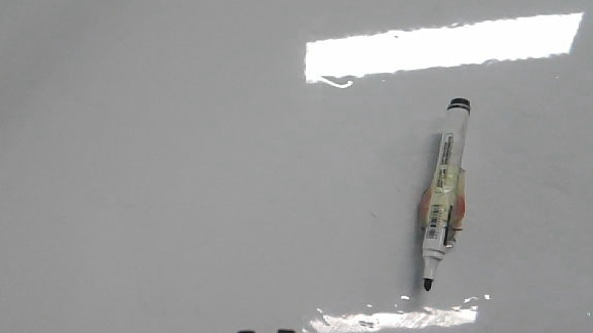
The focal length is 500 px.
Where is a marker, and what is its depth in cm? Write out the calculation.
Pixel: (443, 200)
Edge pixels: (440, 261), (447, 107)
Span in pixels = √((447 - 440)² + (261 - 107)²) = 154 px
Physical span ≈ 11.0 cm
Depth = focal length · physical span / span in pixels = 500 · 11.0 / 154 = 35.7 cm
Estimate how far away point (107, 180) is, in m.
0.37
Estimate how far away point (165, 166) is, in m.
0.38
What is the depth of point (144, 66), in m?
0.40
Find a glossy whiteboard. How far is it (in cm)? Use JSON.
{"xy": [158, 188], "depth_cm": 37.1}
